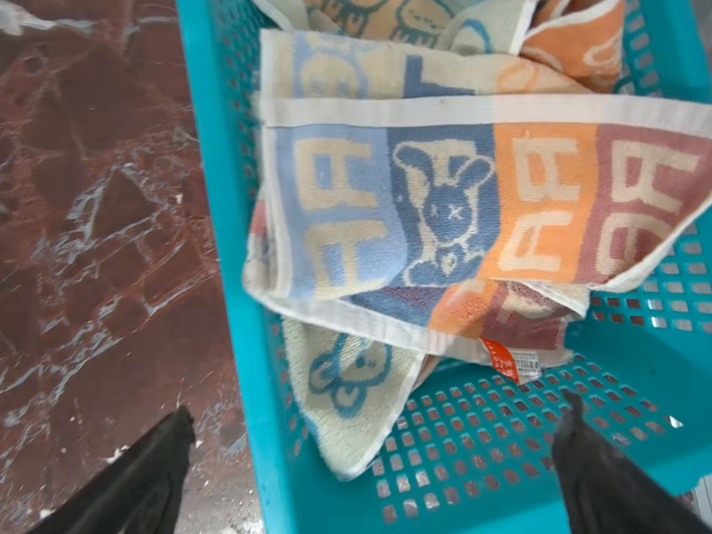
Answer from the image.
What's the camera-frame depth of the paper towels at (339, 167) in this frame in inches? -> can't see any paper towels
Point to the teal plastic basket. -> (422, 512)
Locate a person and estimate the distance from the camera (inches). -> not found
